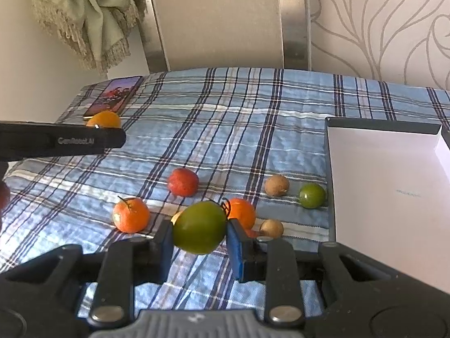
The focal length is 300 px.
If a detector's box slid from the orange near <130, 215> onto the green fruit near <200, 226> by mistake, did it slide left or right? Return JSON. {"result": "right"}
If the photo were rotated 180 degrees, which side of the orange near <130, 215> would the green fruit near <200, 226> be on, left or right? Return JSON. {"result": "left"}
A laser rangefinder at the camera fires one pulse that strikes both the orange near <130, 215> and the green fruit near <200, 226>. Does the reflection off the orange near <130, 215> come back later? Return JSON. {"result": "yes"}
